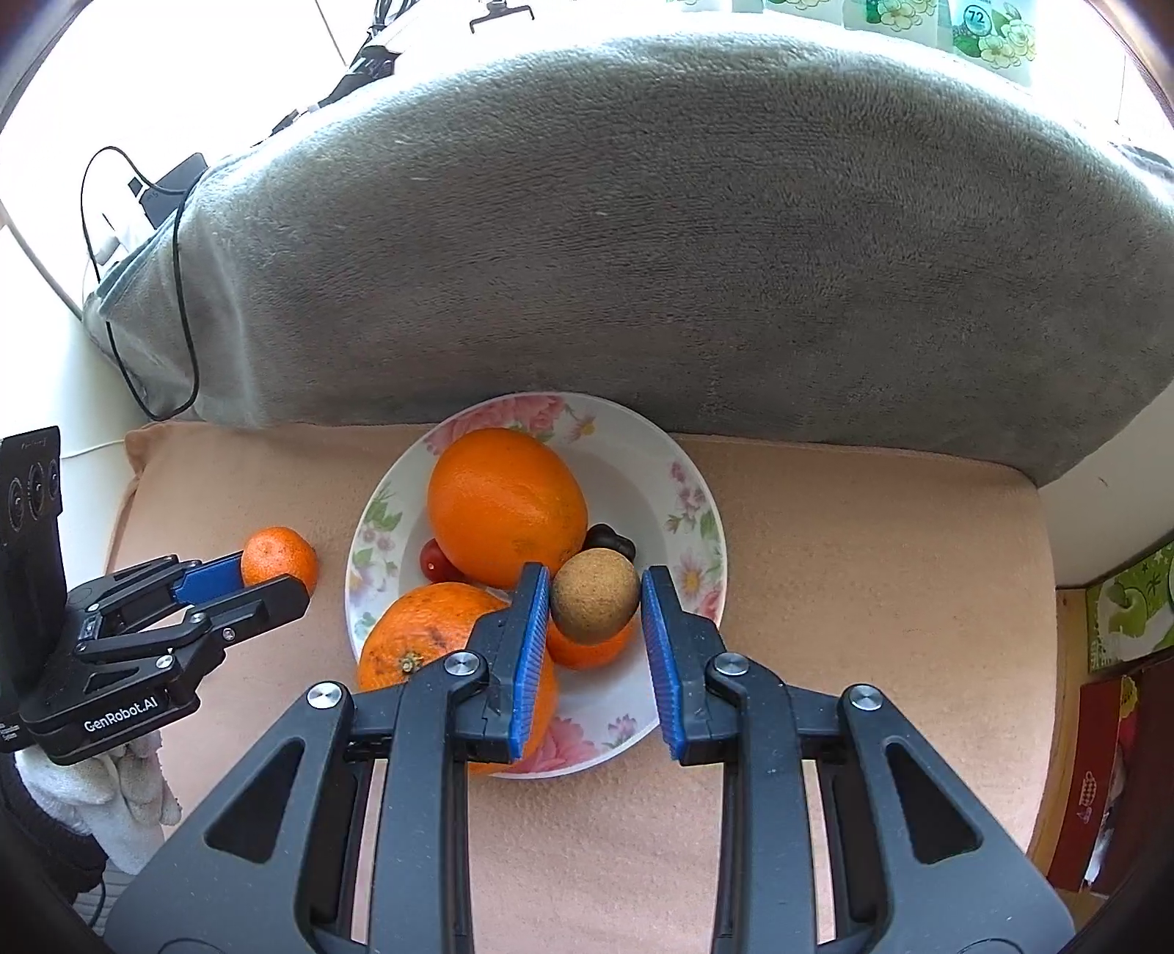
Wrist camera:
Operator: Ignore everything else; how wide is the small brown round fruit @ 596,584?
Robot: 2.5 cm
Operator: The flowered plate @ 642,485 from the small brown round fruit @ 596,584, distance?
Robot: 9.5 cm
